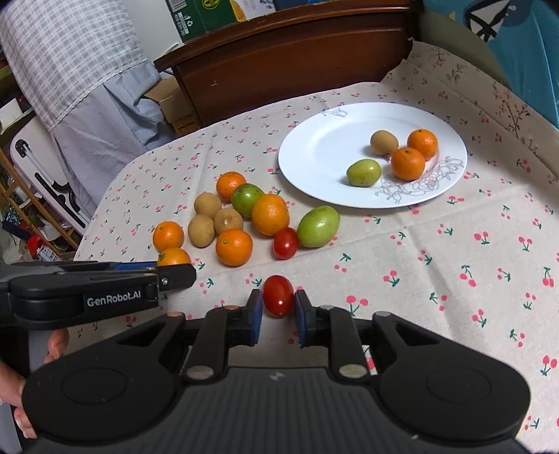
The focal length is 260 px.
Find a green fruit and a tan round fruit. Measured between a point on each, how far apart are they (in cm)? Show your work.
Green fruit: at (319, 226), depth ≈ 18.5 cm
Tan round fruit: at (201, 227), depth ≈ 22.6 cm
Gap across the image ≈ 9.8 cm
Depth gap = 22.6 − 18.5 = 4.1 cm
Distance = √(gap across the image² + depth gap²) = √(9.8² + 4.1²) = 10.6 cm
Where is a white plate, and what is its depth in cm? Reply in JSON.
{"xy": [317, 153], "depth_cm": 27.5}
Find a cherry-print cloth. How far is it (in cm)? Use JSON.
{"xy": [466, 264], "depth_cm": 14.6}
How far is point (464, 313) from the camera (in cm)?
12.5
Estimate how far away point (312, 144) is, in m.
0.29
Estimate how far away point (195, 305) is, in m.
0.19
